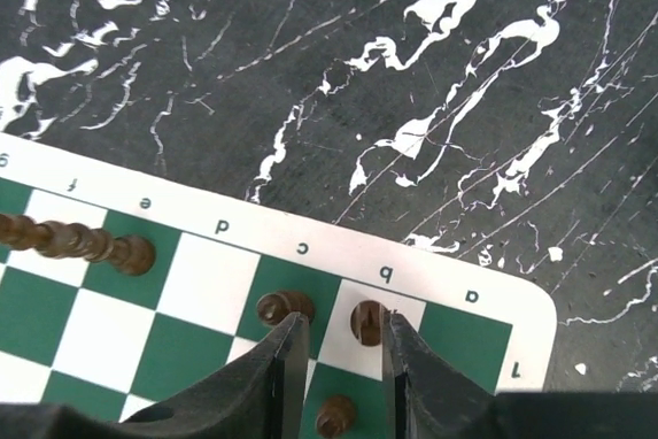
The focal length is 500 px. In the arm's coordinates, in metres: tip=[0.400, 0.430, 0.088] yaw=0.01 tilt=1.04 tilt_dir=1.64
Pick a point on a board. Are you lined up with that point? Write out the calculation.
Board: at (17, 328)
Where the gripper would land if it went straight down: (359, 329)
Error right in the picture ≈ -0.152 m
Error up in the picture ≈ 0.002 m
Picture right, in the arm's axes = (cos(yaw), sin(yaw)) = (cos(0.01), sin(0.01)) = (1.000, 0.010)
Picture up, in the arm's axes = (-sin(yaw), cos(yaw)) = (-0.010, 1.000)
Move = error right · picture right + error up · picture up = -0.152 · (1.000, 0.010) + 0.002 · (-0.010, 1.000) = (-0.152, 0.000) m
Goal = tip + move = (0.400, 0.430) + (-0.152, 0.000) = (0.248, 0.430) m
Length of the move = √((-0.152)² + 0.000²) = 0.152 m
Lined up (within 0.02 m)? 0.152 ≥ 0.02, so no
